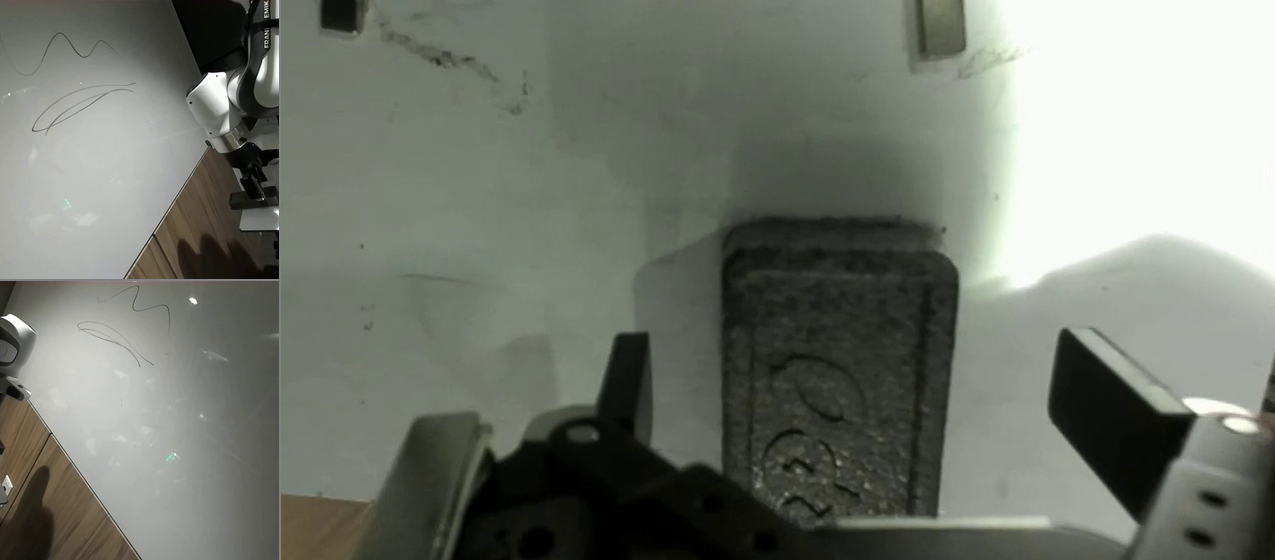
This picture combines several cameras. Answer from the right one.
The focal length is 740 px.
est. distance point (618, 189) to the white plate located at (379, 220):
65 mm
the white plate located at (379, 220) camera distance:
187 mm
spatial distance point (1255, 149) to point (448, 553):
177 mm
